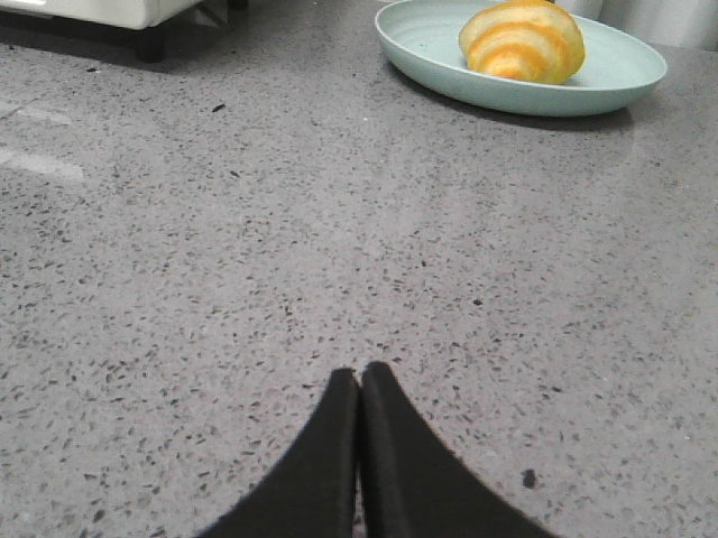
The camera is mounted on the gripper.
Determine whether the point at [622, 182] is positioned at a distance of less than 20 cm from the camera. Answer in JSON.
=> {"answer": false}
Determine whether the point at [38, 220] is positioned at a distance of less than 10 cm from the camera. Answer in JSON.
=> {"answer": false}
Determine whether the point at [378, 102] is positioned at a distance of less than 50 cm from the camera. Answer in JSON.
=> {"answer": true}
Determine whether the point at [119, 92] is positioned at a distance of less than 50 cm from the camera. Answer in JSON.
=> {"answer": true}
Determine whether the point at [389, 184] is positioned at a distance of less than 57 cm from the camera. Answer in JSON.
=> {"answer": true}
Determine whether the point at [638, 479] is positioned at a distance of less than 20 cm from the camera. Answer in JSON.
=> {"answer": true}
